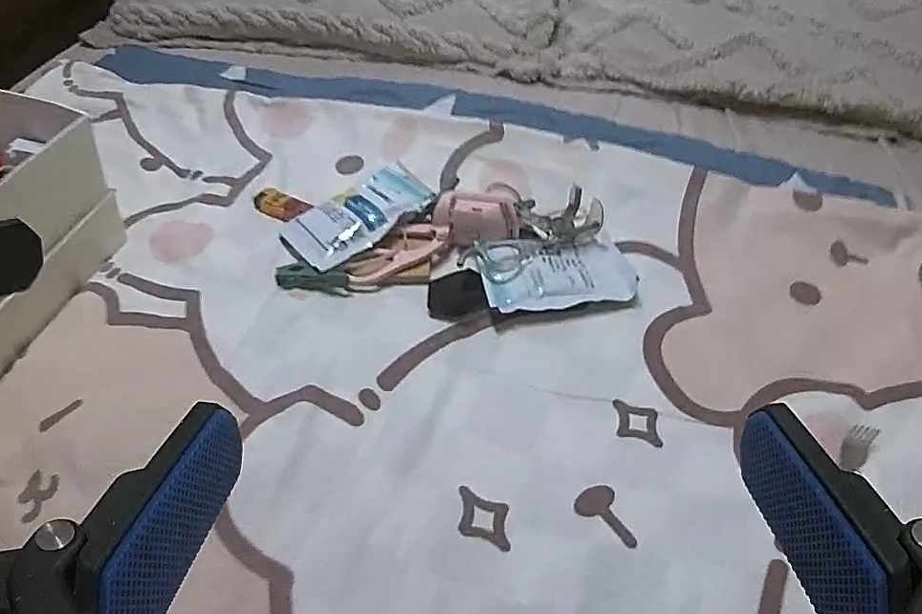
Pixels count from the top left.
**What is the real-world size of the blue-white packet located at <347, 225> at its longest? No need to be exact.**
4 in.

**Which has the larger distance to the camera, the blanket located at <491, 579> or the small fork located at <858, 446>?**
The small fork.

**Work out how far the blanket located at <491, 579> is from the small fork located at <858, 446>. No need to be exact.**
8 in.

